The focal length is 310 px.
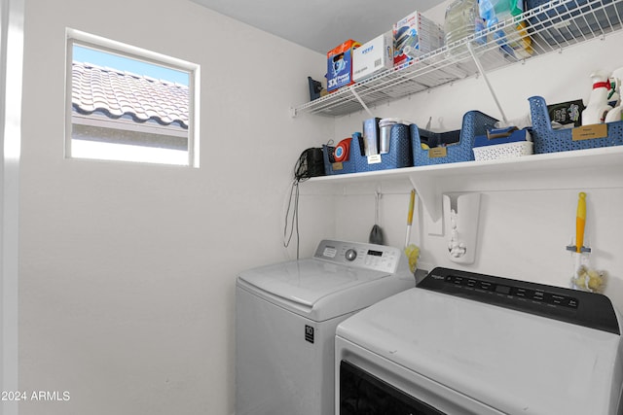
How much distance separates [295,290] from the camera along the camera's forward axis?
4.56ft

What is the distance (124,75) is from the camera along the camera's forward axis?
1.65m

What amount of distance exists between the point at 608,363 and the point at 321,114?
1.98 meters

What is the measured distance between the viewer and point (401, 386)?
95 centimetres

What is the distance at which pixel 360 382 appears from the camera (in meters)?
1.05

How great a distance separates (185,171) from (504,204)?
1.66m

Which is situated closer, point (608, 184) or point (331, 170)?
point (608, 184)

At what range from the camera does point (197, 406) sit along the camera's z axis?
5.65ft

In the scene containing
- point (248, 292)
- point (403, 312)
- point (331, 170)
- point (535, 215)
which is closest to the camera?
point (403, 312)

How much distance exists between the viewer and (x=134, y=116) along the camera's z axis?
169 cm

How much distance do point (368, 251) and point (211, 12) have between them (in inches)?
65.4

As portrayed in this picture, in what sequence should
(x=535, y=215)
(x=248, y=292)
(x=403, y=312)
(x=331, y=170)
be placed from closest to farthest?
1. (x=403, y=312)
2. (x=535, y=215)
3. (x=248, y=292)
4. (x=331, y=170)

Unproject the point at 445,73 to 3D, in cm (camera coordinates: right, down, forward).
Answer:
(70, -71, 161)

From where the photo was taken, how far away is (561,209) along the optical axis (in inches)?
52.0

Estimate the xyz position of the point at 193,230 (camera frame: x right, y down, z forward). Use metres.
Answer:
(-0.66, 0.13, 1.72)

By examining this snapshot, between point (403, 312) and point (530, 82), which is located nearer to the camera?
point (403, 312)

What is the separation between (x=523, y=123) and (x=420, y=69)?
544 millimetres

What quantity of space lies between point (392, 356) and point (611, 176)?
112 centimetres

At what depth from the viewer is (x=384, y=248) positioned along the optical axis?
5.60 feet

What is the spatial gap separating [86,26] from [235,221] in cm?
118

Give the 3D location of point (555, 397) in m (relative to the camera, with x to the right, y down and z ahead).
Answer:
(0.55, 0.43, 0.69)

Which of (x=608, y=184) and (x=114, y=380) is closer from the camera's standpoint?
(x=608, y=184)

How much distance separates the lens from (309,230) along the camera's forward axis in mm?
2221
